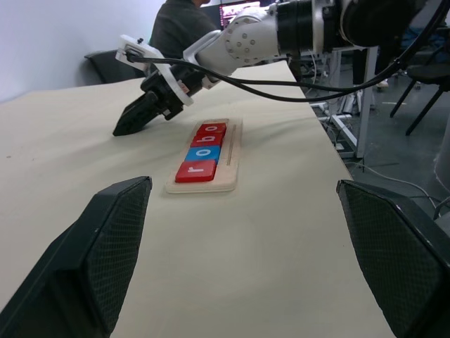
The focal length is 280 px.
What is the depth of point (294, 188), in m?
0.23
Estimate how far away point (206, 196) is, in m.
0.24
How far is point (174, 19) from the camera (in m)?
0.94
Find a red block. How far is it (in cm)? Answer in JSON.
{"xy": [193, 172], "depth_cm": 24.8}
